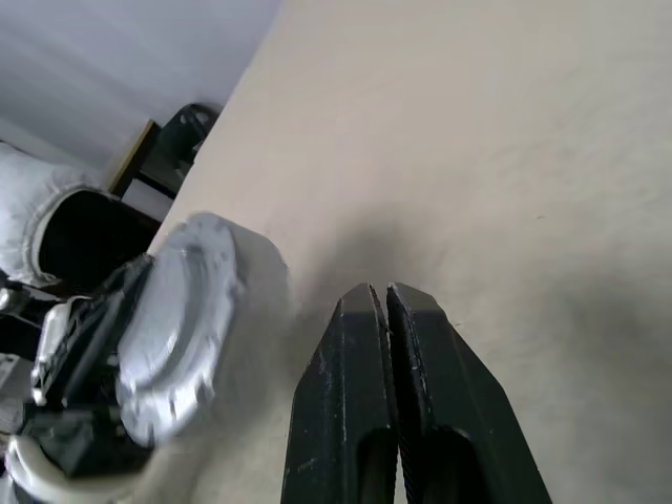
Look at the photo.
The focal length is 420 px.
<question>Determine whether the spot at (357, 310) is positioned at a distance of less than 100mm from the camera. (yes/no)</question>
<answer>yes</answer>
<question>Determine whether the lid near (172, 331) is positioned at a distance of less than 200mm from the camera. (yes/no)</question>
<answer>yes</answer>
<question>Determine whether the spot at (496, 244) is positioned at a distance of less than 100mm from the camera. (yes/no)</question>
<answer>no</answer>
